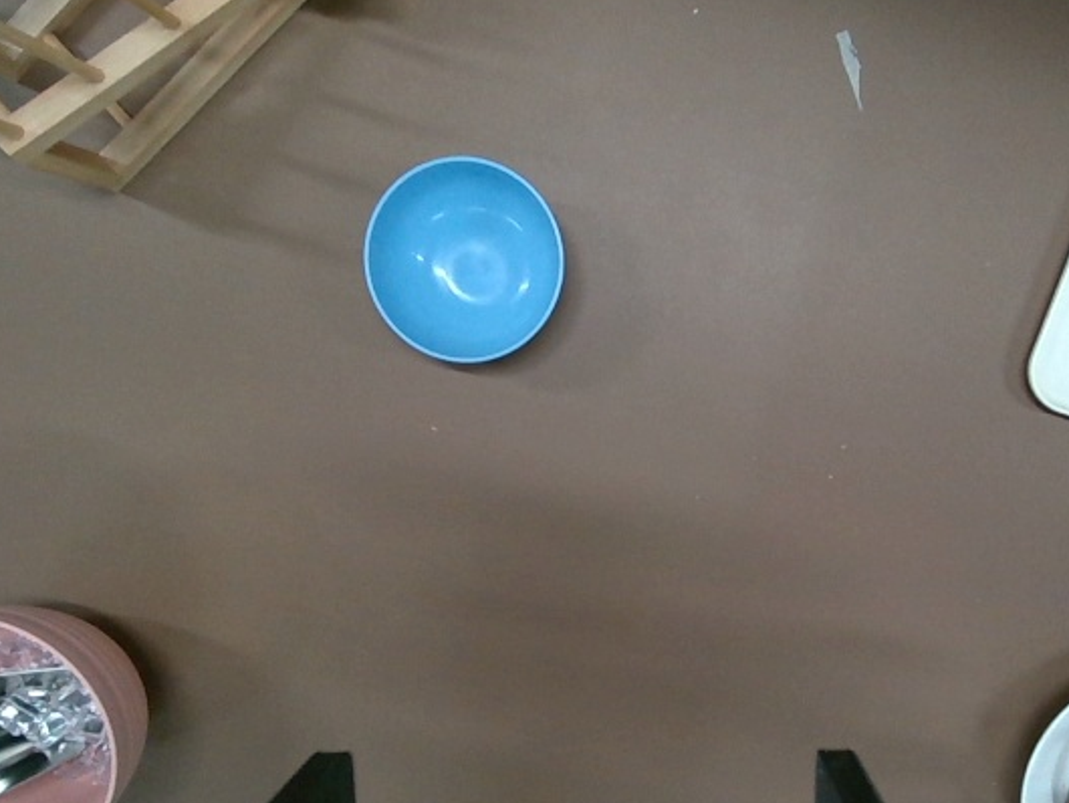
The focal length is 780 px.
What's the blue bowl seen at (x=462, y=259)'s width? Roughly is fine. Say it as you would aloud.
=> five inches
